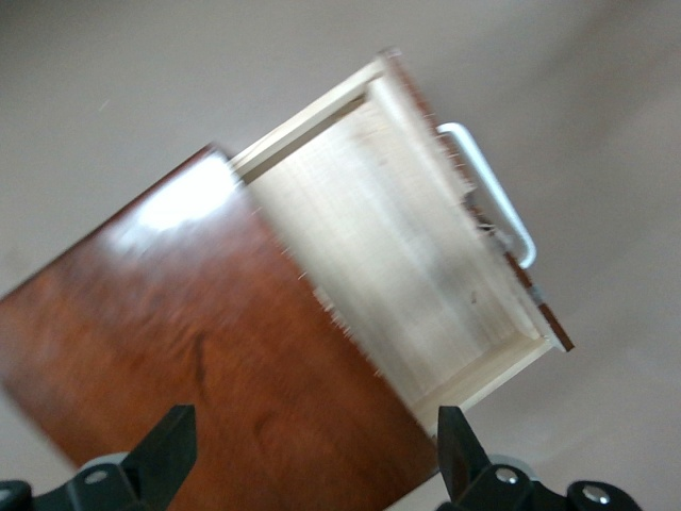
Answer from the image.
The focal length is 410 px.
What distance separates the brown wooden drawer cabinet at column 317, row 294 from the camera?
I'd say 338 mm.

